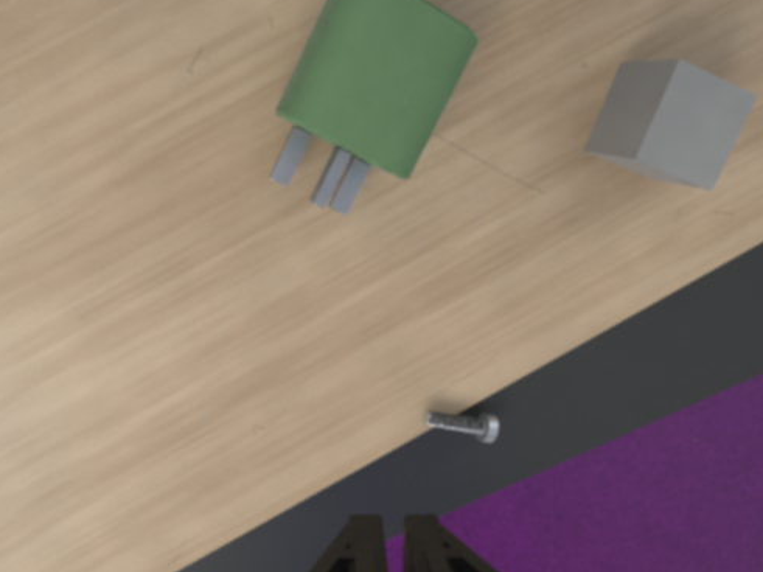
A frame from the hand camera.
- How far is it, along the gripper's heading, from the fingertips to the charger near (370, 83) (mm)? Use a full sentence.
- The fingertips would draw even with the charger near (370, 83) after a forward move of 82 millimetres.
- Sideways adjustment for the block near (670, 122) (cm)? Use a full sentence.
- The side offset from the fingertips to the block near (670, 122) works out to 9.6 centimetres right.
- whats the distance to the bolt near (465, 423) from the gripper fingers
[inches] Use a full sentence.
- Right now, the bolt near (465, 423) is 5.7 inches from the gripper tips.
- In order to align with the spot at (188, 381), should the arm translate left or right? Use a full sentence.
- From the hand's current position, the spot at (188, 381) is to the left.
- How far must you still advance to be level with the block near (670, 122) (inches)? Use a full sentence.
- In the gripper's forward direction, the gap from the tips to the block near (670, 122) measures 4.3 inches.
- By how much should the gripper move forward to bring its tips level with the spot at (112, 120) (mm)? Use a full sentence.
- Counting only the direction the gripper points, the spot at (112, 120) is ahead of the jaw tips by 106 millimetres.
